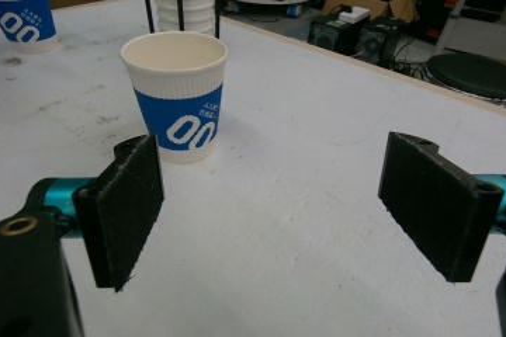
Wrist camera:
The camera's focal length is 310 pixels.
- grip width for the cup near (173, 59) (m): 0.064
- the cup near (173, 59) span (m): 0.110
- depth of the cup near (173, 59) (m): 0.264
